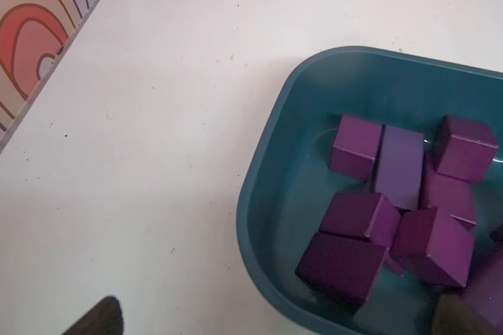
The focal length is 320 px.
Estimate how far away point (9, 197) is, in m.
0.24
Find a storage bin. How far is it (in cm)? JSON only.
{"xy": [440, 84], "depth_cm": 21.5}
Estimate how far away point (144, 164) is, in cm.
25.1
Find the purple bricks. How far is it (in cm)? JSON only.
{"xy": [434, 244], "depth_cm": 17.3}
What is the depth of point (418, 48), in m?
0.32
